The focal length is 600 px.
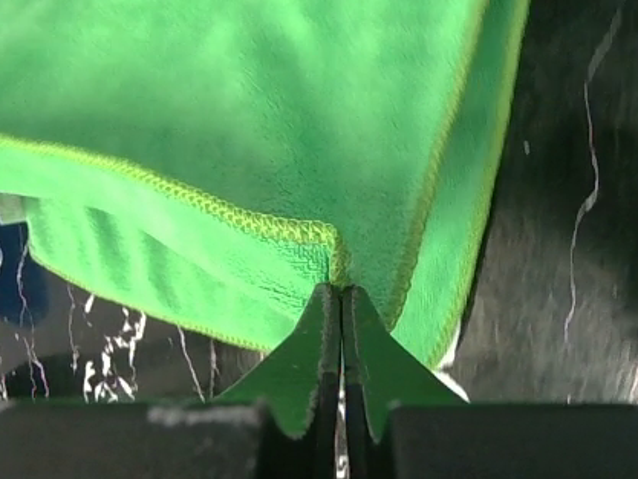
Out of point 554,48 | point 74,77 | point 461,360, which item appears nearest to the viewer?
point 554,48

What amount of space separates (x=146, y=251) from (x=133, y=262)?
0.013m

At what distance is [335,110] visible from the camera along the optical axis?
0.217m

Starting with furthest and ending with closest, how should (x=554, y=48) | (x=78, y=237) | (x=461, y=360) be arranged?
(x=78, y=237)
(x=461, y=360)
(x=554, y=48)

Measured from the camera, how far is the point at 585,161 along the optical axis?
0.202 meters

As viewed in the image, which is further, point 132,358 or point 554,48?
point 132,358

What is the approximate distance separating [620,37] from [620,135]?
32 mm

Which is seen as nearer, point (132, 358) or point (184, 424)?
point (184, 424)

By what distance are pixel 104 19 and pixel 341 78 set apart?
13.6 centimetres

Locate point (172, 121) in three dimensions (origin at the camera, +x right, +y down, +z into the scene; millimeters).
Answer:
(-58, -47, 238)

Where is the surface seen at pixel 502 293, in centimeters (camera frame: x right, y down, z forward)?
(7.1, 2.0, 22.7)

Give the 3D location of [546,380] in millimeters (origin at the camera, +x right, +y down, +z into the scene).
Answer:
(86, 53, 224)

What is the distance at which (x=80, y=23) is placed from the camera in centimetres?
29.0

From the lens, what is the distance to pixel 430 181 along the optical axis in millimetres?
191

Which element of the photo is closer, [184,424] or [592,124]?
[184,424]

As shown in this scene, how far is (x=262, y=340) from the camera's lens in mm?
294

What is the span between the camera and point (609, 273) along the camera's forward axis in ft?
0.671

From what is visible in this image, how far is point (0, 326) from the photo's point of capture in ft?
1.416

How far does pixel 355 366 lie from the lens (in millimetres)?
94

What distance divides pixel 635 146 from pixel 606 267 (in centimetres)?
4.3

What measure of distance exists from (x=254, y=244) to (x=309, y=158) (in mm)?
52

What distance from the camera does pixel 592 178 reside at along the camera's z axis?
7.96 inches
